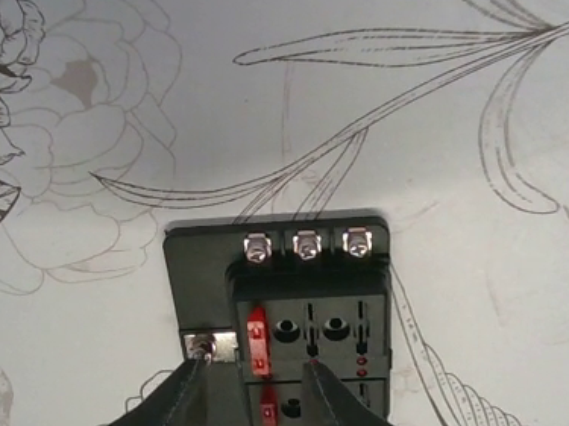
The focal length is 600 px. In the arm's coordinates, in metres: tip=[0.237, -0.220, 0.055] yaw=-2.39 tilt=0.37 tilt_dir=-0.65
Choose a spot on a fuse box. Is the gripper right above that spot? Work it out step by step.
Fuse box: at (333, 332)
Going straight down, the gripper lands at: (247, 302)
Error right in the picture ≈ 0.026 m
Error up in the picture ≈ -0.009 m
Picture right, in the arm's axes = (cos(yaw), sin(yaw)) = (cos(-2.39), sin(-2.39)) = (-0.731, -0.683)
Picture up, in the arm's axes = (-sin(yaw), cos(yaw)) = (0.683, -0.731)
Move = error right × picture right + error up × picture up = 0.026 × (-0.731, -0.683) + (-0.009) × (0.683, -0.731) = (-0.025, -0.011) m
Target = tip + move = (0.237, -0.220) + (-0.025, -0.011) = (0.212, -0.231) m
Length of the move = √((-0.025)² + (-0.011)²) = 0.027 m
Lined up (within 0.02 m)? 0.027 ≥ 0.02, so no
